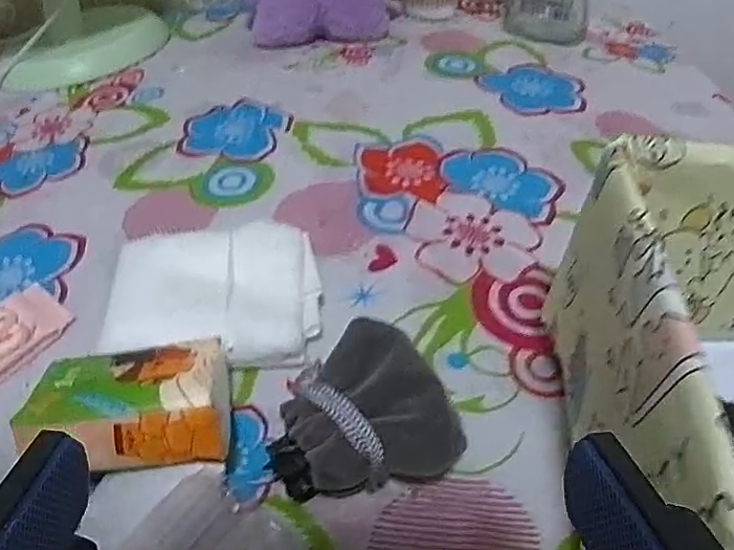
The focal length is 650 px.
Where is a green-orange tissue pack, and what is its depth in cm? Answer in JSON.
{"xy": [125, 405], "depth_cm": 19.6}
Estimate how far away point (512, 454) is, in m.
0.219
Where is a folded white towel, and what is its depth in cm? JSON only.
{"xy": [214, 285], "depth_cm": 26.5}
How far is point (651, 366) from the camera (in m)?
0.138
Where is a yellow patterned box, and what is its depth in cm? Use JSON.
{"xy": [645, 280], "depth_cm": 14.8}
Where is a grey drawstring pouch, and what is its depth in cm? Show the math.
Location: (378, 411)
Edge pixels: (282, 419), (446, 391)
Size in the image = √((446 − 282)² + (419 − 391)²) = 166 px
True size ≈ 5.2 cm
Depth = focal length × true size / size in the image = 650 × 5.2 / 166 = 20.4 cm
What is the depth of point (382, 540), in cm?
19.8
